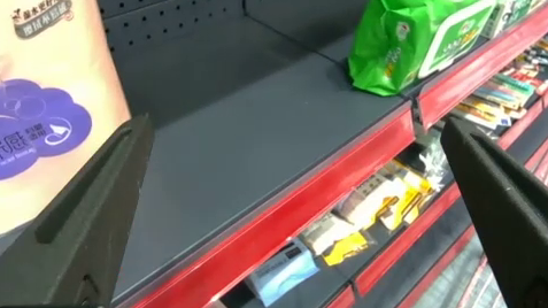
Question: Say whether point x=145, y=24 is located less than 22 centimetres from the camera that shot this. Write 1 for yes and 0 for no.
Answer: 0

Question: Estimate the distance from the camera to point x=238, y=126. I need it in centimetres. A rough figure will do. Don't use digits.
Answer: Thirty-eight centimetres.

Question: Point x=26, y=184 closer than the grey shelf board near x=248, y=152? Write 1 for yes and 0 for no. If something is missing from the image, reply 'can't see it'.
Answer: 1.

